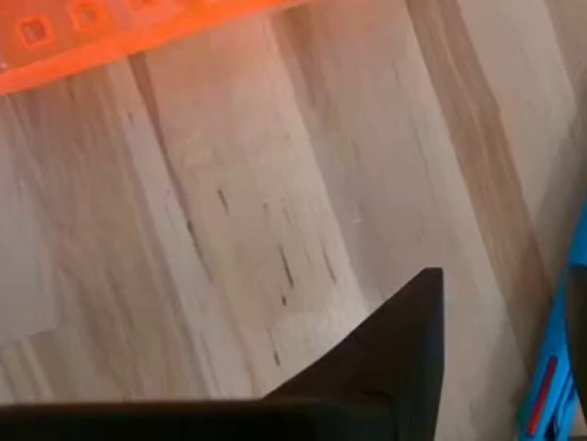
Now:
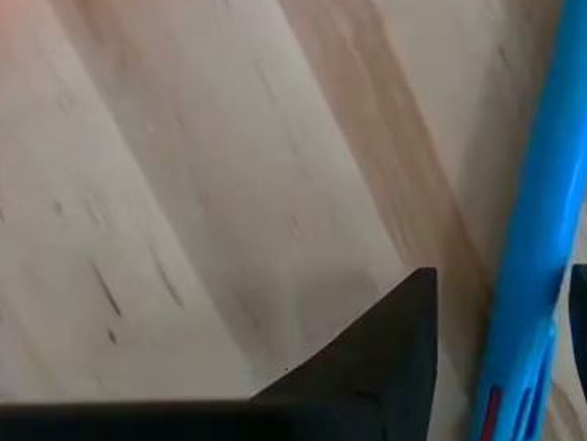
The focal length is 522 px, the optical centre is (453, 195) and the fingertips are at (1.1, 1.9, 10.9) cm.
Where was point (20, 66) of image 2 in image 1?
[260, 113]
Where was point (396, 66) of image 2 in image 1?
[504, 137]
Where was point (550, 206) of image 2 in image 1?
out of view
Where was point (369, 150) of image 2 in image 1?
[479, 190]
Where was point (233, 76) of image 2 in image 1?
[397, 132]
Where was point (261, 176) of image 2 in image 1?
[404, 199]
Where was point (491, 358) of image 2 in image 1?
[546, 344]
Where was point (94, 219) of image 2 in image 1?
[287, 218]
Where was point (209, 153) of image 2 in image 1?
[372, 180]
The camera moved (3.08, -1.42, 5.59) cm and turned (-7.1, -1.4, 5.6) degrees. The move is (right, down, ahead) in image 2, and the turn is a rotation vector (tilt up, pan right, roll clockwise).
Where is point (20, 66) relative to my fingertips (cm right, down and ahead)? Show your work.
Match in image 1: (260, 113)
Lens distortion: small
With the camera's turn undone = (260, 113) rotated by (7.1, 1.4, -5.6) degrees = (259, 65)
Shift in x = 259 - 20 = 239 px
Pixels from centre = 259 - 453 = -194 px
Depth = (focal length × move right - pixels from centre × move ahead) / shift = (522 × 3.08 - (-194) × 5.59) / 239 = (1607.76 - (-1084.46)) / 239 = 2692.22 / 239 = 11.3 cm
Right of the camera ≈ -9.6 cm
Down from the camera ≈ -2.8 cm
Offset = (right, down, depth) - fingertips = (-9.6, -2.8, 11.3) - (1.1, 1.9, 10.9) = (-10.7, -4.7, 0.4) cm
Between the fingers? no
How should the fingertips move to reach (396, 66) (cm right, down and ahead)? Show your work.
Match in image 1: (504, 137)
Lens distortion: small
With the camera's turn undone = (504, 137) rotated by (7.1, 1.4, -5.6) degrees = (509, 65)
Shift in x = 509 - 396 = 113 px
Pixels from centre = 509 - 453 = 56 px
Depth = (focal length × move right - pixels from centre × move ahead) / shift = (522 × 3.08 - 56 × 5.59) / 113 = (1607.76 - 313.04) / 113 = 1294.72 / 113 = 11.5 cm
Right of the camera = (x - centre x) × depth / focal length = (396 - 453) × 11.5 / 522 = -1.3 cm
Down from the camera = (y - centre y) × depth / focal length = (66 - 195) × 11.5 / 522 = -2.8 cm
Offset = (right, down, depth) - fingertips = (-1.3, -2.8, 11.5) - (1.1, 1.9, 10.9) = (-2.4, -4.7, 0.6) cm
Between the fingers? no
